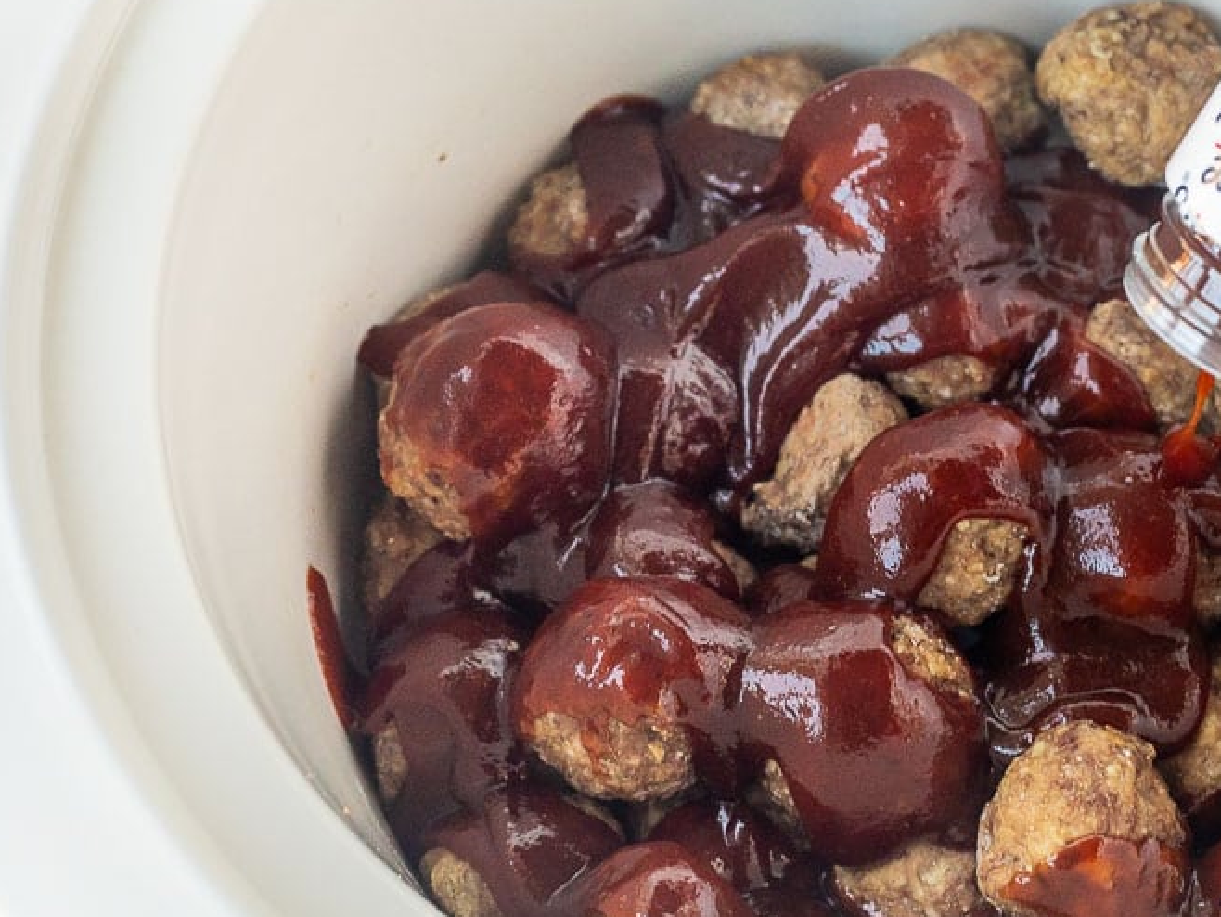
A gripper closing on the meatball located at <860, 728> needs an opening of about 3.8 cm.
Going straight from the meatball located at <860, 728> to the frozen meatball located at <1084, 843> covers 3.7 cm.
